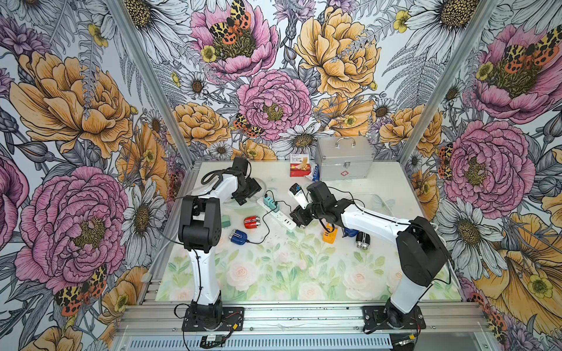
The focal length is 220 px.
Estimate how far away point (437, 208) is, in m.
0.991
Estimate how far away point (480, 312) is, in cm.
77.7
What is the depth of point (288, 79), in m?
0.925
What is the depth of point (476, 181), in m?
0.794
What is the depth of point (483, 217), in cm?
76.6
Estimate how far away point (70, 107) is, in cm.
57.9
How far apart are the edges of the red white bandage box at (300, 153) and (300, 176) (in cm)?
14.0
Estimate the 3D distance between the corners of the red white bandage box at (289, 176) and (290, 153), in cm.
13.8
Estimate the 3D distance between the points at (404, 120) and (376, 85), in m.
0.258
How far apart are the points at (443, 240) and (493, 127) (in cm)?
48.2
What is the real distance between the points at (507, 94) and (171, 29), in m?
1.121
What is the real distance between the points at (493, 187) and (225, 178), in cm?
87.3
